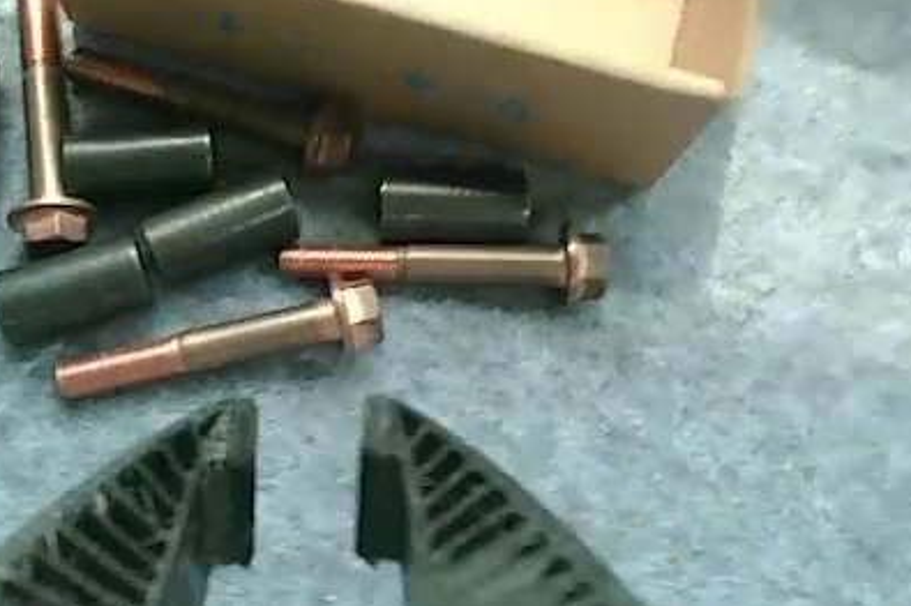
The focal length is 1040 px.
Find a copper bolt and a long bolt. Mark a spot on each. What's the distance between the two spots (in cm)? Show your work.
Copper bolt: at (342, 319), depth ≈ 23.0 cm
Long bolt: at (328, 134), depth ≈ 24.2 cm
Difference in the image plane ≈ 4.2 cm
Depth difference = 24.2 - 23.0 = 1.2 cm
Distance = √(difference in the image plane² + depth difference²) = √(4.2² + 1.2²) = 4.4 cm
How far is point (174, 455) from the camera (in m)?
0.113
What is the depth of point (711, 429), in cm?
23.7
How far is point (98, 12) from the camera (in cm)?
25.1
